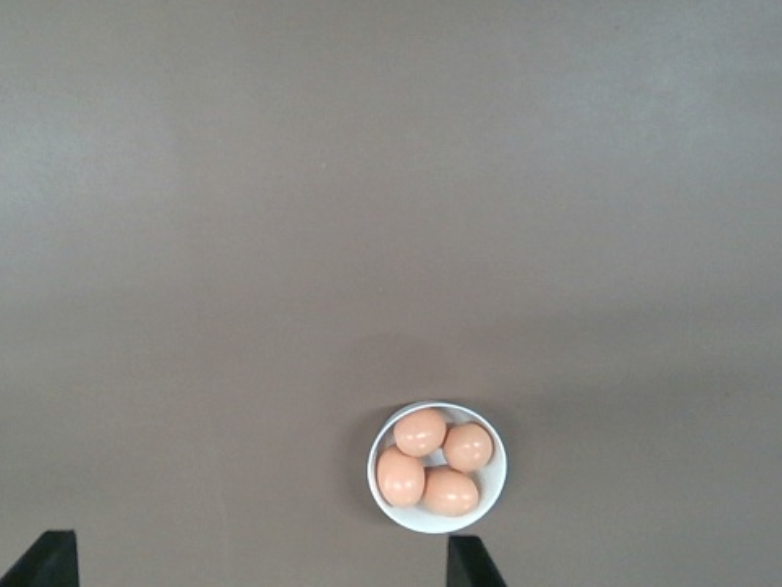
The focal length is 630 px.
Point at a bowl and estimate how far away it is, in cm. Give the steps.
Position in the image: (415, 519)
Edges: (368, 467), (506, 467)
Apparent span = 506 − 368 = 138 px
Actual span ≈ 11.9 cm
Depth = focal length × actual span ÷ apparent span = 630 × 11.9 ÷ 138 = 54.3 cm
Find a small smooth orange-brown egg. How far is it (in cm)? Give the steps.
Position in the image: (470, 446)
Edges: (445, 458), (490, 435)
Apparent span = √((490 − 445)² + (458 − 435)²) = 51 px
Actual span ≈ 4.3 cm
Depth = focal length × actual span ÷ apparent span = 630 × 4.3 ÷ 51 = 53.1 cm
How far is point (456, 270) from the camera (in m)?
0.551
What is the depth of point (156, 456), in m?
0.587
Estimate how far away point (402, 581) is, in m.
0.600
